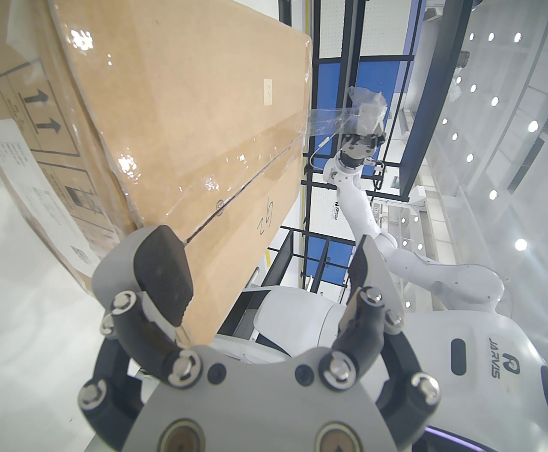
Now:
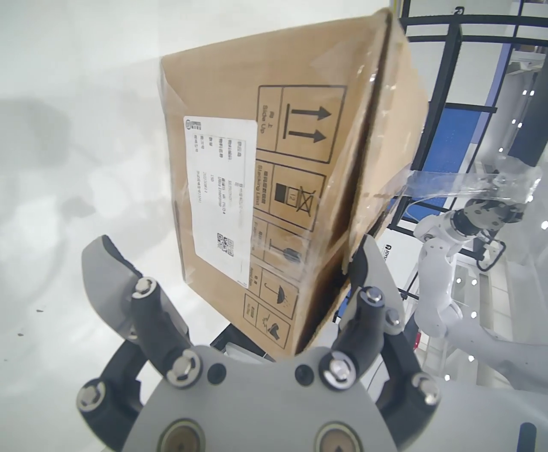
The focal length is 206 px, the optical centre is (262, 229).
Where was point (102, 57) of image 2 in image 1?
out of view
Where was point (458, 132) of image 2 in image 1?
[382, 83]
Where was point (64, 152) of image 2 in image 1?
out of view
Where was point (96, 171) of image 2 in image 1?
out of view
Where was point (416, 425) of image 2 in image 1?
on the gripper
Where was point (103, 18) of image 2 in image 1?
out of view
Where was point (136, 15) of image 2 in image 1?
out of view
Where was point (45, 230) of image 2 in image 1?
out of view
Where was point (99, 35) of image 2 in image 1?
out of view
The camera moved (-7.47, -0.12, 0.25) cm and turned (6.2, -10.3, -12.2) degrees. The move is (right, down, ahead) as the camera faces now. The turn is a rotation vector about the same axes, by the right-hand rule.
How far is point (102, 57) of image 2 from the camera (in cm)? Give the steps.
In image 1: out of view, so can't triangulate
Depth ≈ 12.3 cm
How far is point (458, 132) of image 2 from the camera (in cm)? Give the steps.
In image 1: (382, 83)
Lens distortion: too large to triangulate
Depth ≈ 201.5 cm
